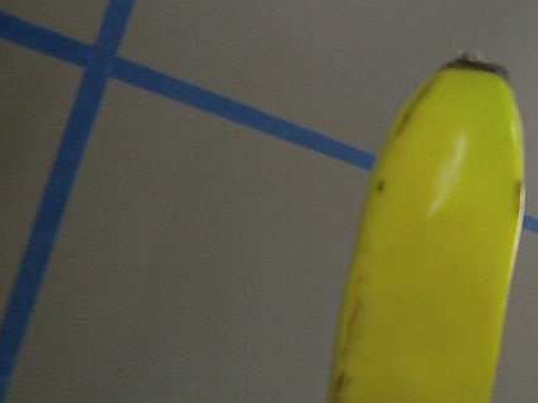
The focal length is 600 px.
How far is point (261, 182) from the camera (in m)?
0.30
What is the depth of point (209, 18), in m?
0.28
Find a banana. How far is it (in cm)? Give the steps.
Position in the image: (437, 247)
Edges: (360, 234), (513, 261)
Span in the image = √((513 - 360)² + (261 - 234)²) = 155 px
Physical span ≈ 3.5 cm
Depth = focal length · physical span / span in the image = 600 · 3.5 / 155 = 13.5 cm
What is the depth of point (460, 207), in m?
0.13
